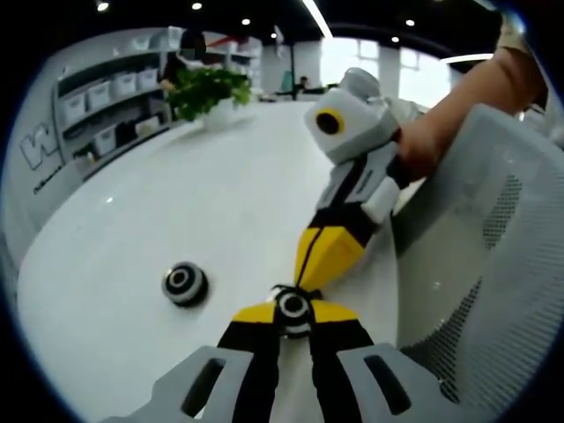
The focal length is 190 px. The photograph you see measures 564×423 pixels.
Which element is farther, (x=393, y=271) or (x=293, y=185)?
(x=293, y=185)

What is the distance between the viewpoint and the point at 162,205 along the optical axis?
0.262m

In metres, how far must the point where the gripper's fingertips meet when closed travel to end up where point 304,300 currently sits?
0.008

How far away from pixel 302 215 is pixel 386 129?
139 millimetres

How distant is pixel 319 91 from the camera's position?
3.071 m

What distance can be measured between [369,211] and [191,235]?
197 mm

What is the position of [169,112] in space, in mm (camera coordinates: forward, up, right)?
(1581, 1198, -1357)

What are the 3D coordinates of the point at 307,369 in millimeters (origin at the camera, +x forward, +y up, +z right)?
(99, -106, 13)

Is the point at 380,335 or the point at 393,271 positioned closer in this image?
the point at 380,335

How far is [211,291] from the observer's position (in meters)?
0.151

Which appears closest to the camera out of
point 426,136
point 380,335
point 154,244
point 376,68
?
point 380,335

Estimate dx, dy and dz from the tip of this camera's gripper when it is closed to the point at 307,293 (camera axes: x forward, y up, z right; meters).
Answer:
(0.010, 0.004, 0.010)

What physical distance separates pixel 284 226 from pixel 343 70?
5188mm

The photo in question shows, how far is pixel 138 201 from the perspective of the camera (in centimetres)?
28.2

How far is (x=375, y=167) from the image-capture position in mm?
126

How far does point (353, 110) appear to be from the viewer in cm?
12.5

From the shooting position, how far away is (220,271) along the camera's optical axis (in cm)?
16.7

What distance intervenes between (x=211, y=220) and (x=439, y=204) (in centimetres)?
27.9

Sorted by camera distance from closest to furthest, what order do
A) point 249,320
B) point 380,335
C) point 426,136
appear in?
point 249,320 → point 380,335 → point 426,136

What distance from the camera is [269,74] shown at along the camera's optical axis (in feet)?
12.778

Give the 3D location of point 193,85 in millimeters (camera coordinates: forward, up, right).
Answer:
(494, 477, -345)

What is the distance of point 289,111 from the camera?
94.1 cm

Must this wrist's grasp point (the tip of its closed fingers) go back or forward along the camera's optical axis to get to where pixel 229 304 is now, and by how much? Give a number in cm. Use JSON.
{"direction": "forward", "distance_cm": 2.6}

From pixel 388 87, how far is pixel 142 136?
205.55 inches

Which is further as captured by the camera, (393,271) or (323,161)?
(323,161)

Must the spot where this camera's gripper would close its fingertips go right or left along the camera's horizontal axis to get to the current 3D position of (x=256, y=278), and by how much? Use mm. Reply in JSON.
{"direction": "left", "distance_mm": 33}

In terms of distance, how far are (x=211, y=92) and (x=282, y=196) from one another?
583 mm
